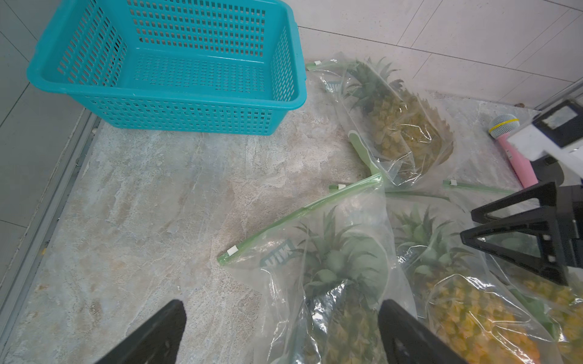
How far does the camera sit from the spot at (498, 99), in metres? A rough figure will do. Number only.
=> 0.59
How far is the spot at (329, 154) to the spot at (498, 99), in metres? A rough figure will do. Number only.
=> 0.61
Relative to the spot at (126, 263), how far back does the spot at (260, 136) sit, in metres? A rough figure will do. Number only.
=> 0.11
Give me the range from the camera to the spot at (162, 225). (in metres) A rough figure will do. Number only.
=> 0.29
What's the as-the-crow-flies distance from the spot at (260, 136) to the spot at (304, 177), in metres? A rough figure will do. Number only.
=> 0.11
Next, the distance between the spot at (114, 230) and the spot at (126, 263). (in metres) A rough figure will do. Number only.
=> 0.05
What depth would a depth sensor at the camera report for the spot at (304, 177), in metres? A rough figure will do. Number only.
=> 0.36
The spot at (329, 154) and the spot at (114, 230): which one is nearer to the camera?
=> spot at (114, 230)
